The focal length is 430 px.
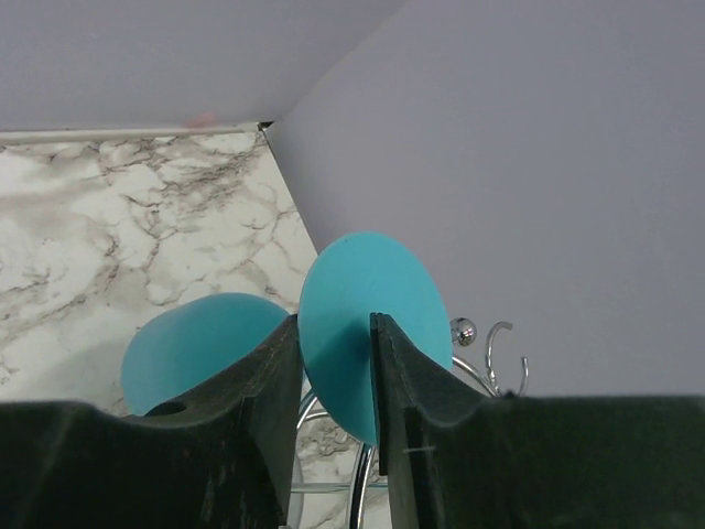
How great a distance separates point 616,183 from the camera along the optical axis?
13.43 inches

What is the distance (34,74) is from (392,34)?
0.998ft

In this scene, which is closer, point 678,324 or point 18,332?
point 18,332

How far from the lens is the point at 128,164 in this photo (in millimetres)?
383

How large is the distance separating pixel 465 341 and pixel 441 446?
0.542ft

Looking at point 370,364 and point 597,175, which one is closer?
point 370,364

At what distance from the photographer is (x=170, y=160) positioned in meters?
0.414

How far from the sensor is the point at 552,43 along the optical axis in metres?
0.343

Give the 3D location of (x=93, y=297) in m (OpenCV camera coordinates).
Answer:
(-0.202, 0.023, 0.329)

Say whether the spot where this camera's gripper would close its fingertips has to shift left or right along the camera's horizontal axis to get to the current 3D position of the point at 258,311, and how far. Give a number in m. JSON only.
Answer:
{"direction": "left", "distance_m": 0.044}

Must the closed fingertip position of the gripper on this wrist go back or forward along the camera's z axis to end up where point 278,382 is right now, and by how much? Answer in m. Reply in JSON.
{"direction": "back", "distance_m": 0.052}

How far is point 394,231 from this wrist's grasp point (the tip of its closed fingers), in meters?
0.341

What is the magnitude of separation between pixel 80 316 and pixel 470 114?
14.48 inches

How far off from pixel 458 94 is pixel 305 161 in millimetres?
209

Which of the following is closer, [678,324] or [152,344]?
[152,344]

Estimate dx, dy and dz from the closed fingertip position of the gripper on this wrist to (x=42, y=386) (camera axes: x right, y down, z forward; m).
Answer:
(-0.207, 0.061, 0.141)

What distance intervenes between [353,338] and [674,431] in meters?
0.112

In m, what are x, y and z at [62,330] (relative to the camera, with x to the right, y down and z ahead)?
(-0.212, 0.045, 0.308)

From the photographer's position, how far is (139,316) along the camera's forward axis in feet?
1.144

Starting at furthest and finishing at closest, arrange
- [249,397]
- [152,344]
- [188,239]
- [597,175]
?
[188,239] → [597,175] → [152,344] → [249,397]

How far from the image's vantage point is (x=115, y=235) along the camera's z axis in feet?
1.167

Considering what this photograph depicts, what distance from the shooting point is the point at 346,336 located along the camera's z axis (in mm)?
138

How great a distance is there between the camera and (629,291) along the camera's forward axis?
355 mm

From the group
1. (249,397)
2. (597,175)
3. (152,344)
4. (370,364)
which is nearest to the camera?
(249,397)

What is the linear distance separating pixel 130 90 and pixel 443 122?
27.8 centimetres

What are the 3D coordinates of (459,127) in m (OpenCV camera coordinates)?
(0.098, -0.133, 0.407)

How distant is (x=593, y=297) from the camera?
1.225ft
